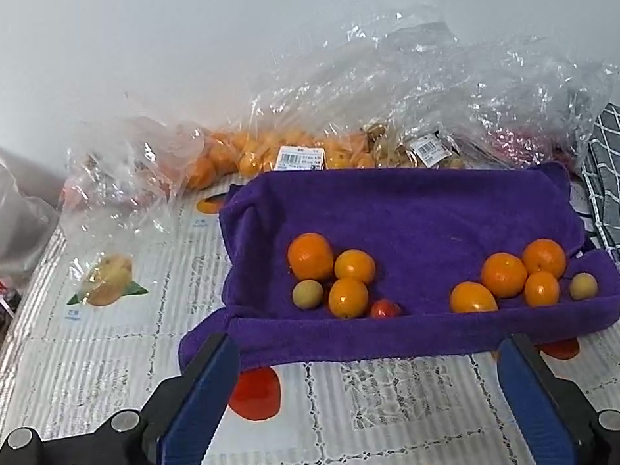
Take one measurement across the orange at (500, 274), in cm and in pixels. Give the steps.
True size ≈ 3.9 cm
Endpoints: (481, 269), (525, 282)
Size in pixels = √((525 − 481)² + (282 − 269)²) = 46 px
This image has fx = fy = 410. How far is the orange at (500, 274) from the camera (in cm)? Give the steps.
Distance from the camera = focal length × true size / size in pixels = 410 × 3.9 / 46 = 34.8 cm
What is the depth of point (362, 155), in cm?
48.2
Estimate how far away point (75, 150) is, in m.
0.372
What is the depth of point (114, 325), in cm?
29.8
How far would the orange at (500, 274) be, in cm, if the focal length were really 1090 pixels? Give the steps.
Distance from the camera = focal length × true size / size in pixels = 1090 × 3.9 / 46 = 92.4 cm
